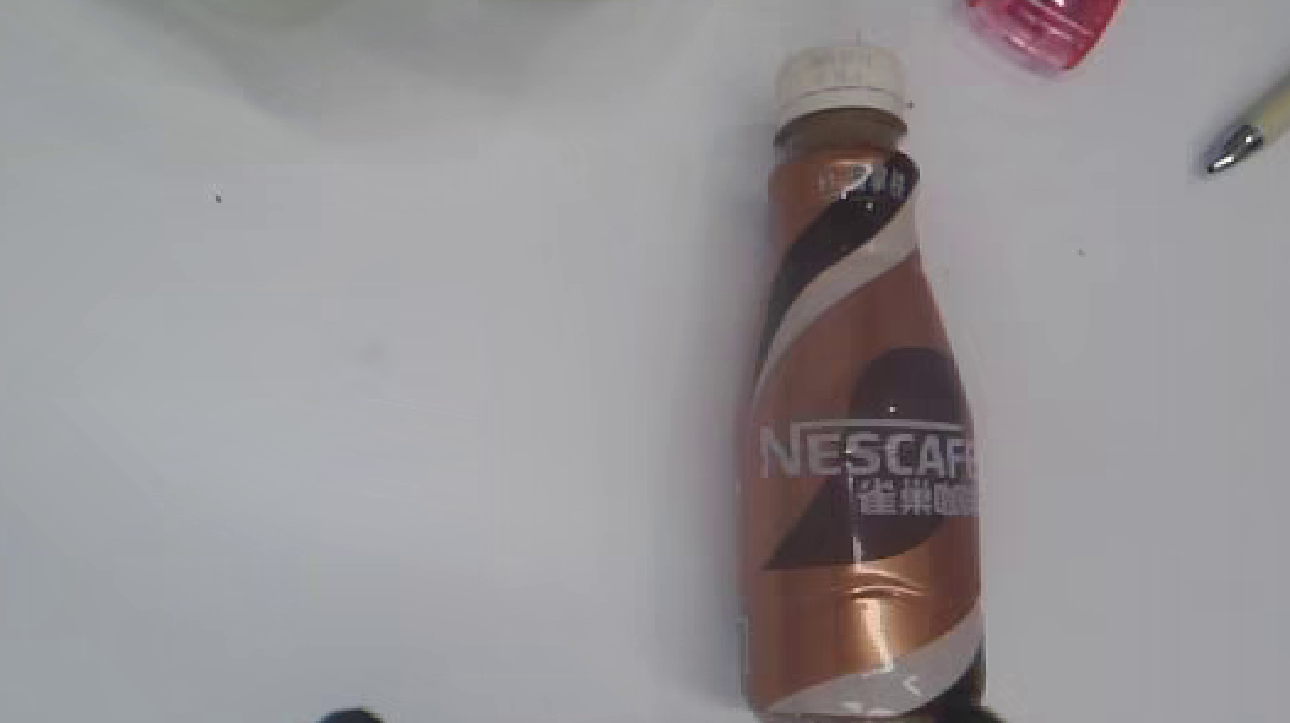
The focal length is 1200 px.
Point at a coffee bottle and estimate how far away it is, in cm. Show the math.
Location: (857, 432)
Edges: (748, 391), (961, 384)
Size in pixels = sqrt((961 - 748)**2 + (391 - 384)**2) = 213 px
Real size ~ 4.9 cm
Distance = focal length * real size / size in pixels = 1200 * 4.9 / 213 = 27.6 cm
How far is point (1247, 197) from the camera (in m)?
0.352
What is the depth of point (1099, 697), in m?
0.332
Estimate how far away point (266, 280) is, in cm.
30.5
